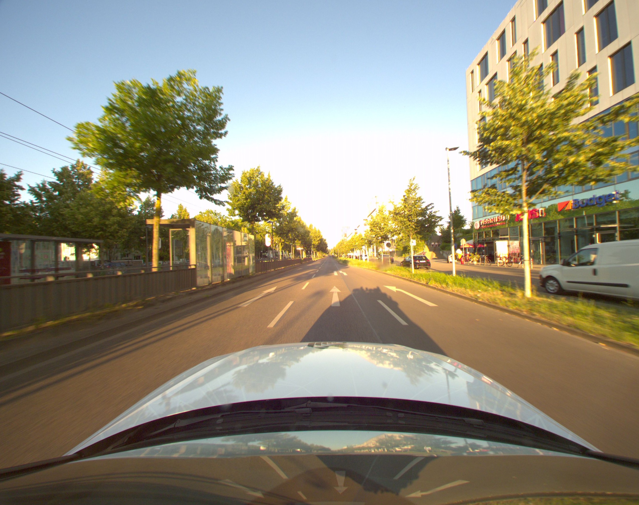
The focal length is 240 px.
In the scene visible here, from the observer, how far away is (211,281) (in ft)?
33.8

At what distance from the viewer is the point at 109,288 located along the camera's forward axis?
555 centimetres

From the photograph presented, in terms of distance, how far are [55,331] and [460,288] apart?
11406mm

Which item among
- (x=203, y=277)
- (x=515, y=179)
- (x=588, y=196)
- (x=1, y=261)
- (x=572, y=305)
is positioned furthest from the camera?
(x=588, y=196)

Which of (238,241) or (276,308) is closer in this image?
(276,308)

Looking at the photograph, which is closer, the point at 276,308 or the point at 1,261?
the point at 276,308

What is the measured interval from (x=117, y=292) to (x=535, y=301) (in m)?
10.9

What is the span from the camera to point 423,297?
875 centimetres

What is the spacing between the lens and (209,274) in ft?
34.3

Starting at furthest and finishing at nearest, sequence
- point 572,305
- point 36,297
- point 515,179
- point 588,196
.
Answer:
1. point 588,196
2. point 515,179
3. point 572,305
4. point 36,297

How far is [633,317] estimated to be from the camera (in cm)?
431

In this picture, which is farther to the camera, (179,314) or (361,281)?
(361,281)

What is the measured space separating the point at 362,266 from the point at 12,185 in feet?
111

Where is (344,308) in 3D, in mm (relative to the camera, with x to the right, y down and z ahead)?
(603, 1649, 6982)

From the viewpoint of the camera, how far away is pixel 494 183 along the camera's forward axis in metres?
8.95

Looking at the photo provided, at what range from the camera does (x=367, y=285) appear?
12.4m

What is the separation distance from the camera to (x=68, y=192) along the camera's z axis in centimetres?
2571

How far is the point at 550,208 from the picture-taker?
20.6m

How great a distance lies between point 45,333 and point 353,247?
179 ft

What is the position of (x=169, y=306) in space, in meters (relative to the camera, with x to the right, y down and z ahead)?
(-4.42, 1.58, 6.86)

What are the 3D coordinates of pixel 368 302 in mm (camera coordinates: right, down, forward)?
(1445, 1662, 7777)

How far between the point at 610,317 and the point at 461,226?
56792 mm

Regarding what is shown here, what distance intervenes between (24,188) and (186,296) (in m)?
27.2
